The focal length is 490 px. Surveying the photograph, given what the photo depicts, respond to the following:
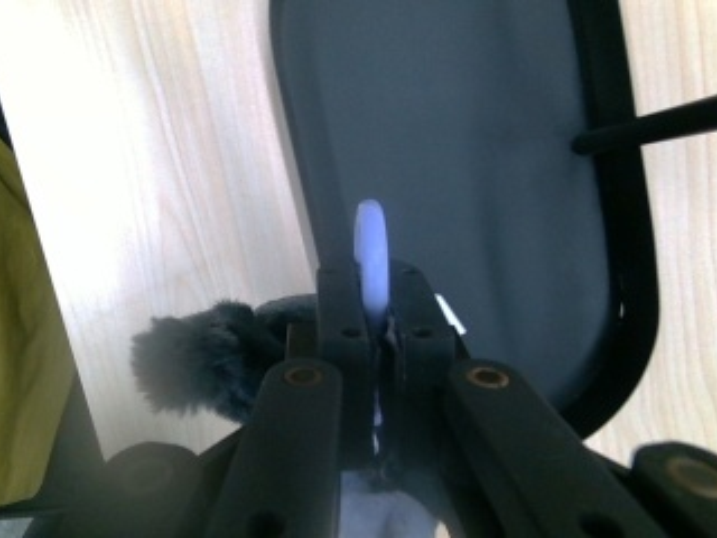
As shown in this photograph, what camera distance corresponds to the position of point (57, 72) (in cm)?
24.0

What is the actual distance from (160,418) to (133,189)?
13.1 centimetres

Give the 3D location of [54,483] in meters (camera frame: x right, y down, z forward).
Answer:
(-0.231, 0.163, 0.352)

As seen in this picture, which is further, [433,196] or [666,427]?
[666,427]

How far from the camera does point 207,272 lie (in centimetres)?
26.0

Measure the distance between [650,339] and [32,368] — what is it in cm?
36.8

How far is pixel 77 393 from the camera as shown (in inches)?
12.69

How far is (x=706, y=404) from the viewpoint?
11.18 inches

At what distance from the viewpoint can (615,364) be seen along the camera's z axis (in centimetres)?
26.3

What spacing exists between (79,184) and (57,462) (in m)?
0.222

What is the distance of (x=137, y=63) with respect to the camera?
241mm

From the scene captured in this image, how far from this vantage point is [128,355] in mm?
266

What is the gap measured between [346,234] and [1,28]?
207 mm

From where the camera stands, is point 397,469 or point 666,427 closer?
point 397,469

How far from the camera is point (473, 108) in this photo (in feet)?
0.822

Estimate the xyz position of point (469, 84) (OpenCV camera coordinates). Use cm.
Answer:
(5.5, -9.3, 24.9)

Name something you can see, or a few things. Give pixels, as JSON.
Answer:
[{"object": "dark fur", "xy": [193, 359]}]

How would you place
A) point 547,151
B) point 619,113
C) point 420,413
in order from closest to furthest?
point 420,413
point 619,113
point 547,151
